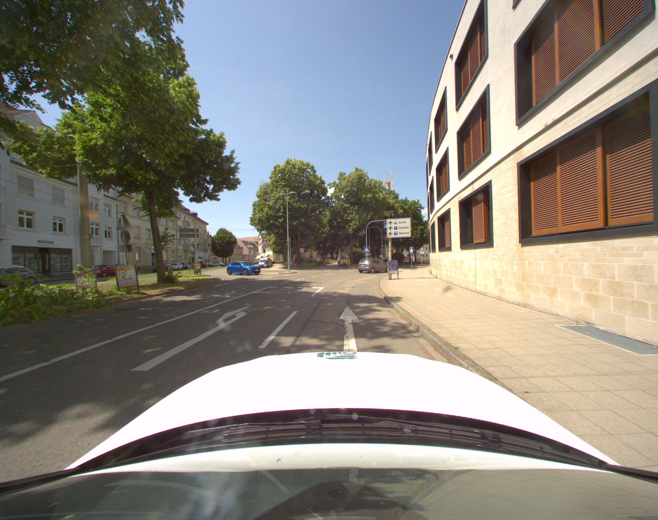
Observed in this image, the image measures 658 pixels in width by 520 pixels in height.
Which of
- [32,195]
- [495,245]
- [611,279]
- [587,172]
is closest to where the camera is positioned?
[611,279]

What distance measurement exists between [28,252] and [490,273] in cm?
3829

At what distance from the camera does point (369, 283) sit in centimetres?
1584

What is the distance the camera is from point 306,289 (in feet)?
41.6

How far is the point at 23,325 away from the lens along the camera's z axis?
6.04 metres

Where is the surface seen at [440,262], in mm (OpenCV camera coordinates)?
(6494, 268, 14938)

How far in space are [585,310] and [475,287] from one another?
4768 millimetres

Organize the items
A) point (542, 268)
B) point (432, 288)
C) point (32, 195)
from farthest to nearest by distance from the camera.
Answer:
point (32, 195) > point (432, 288) > point (542, 268)

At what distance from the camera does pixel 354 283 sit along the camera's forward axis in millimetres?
15678

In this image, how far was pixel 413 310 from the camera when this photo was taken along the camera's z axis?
6.63 m

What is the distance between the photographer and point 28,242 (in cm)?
2372

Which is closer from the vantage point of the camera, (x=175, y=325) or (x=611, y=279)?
(x=611, y=279)

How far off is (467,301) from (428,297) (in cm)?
136

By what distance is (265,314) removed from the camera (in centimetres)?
700

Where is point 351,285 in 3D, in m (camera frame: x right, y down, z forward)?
(1.08, 1.57, 14.78)

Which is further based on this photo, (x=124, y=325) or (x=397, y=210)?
(x=397, y=210)

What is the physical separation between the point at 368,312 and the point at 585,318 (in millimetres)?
4429

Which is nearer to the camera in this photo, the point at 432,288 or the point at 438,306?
the point at 438,306

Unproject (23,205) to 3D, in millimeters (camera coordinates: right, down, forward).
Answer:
(-29503, -5000, 23457)

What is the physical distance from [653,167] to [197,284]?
16.8 meters

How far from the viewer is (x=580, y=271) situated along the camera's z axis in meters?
4.66

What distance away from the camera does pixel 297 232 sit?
36249 millimetres

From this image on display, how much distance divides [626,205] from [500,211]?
3.34 meters
